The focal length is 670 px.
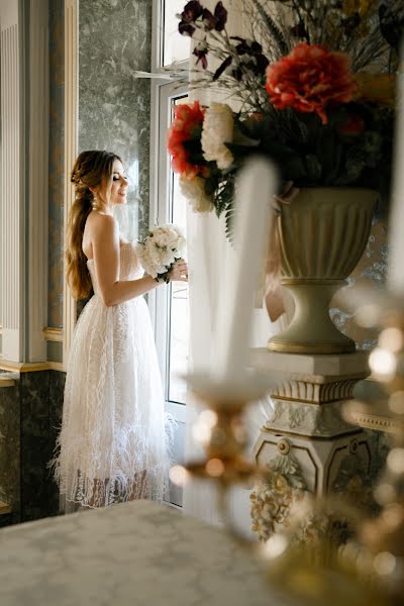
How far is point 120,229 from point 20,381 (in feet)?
3.12

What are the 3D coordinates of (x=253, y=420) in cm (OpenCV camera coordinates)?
(17, 40, 227)

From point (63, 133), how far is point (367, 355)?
2482 millimetres

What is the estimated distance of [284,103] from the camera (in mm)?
1318

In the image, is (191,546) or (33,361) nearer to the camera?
(191,546)

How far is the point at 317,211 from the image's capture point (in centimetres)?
148

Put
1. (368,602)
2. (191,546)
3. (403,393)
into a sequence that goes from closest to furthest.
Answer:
(368,602), (403,393), (191,546)

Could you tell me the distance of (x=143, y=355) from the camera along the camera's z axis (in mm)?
3125

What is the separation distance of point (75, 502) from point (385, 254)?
191cm

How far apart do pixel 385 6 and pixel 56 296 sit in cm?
240

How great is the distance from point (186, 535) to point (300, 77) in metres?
0.94

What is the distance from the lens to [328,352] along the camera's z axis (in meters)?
1.51

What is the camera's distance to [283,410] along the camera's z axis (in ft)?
5.12

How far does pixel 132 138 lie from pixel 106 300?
1.06 metres

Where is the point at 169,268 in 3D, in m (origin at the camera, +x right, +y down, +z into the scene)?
(-0.14, -0.15, 2.97)

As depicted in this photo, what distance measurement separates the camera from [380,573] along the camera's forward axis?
0.34m

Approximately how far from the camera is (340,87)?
1325mm

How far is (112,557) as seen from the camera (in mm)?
587

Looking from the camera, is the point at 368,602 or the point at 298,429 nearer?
the point at 368,602

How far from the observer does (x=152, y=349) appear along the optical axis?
3.18 m

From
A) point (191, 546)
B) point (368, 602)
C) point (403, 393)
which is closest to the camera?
point (368, 602)

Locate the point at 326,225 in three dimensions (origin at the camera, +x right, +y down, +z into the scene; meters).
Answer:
(0.27, -0.17, 1.48)

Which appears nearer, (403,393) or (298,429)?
(403,393)
